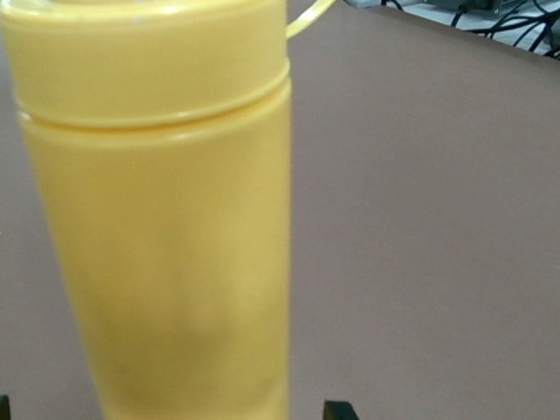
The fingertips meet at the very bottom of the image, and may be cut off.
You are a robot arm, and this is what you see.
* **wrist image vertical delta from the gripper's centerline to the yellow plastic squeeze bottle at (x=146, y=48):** up 0.096 m
